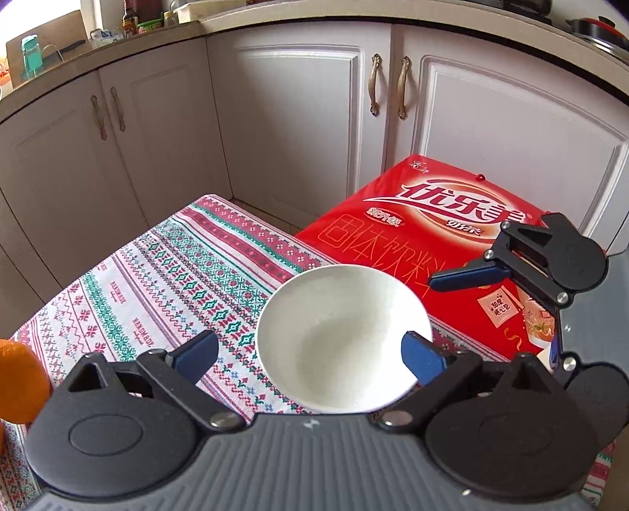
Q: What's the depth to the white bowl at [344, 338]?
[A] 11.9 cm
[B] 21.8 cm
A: [B]
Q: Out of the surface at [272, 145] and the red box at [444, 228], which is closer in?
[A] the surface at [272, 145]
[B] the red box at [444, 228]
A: [B]
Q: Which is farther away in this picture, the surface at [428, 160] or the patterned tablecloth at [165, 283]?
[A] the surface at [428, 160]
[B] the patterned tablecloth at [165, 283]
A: [A]
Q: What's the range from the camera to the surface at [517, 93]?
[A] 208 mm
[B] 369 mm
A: [B]
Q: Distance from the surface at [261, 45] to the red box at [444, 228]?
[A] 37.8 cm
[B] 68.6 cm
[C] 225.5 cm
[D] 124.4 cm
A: [B]
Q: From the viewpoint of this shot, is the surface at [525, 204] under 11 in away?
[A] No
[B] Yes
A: [A]
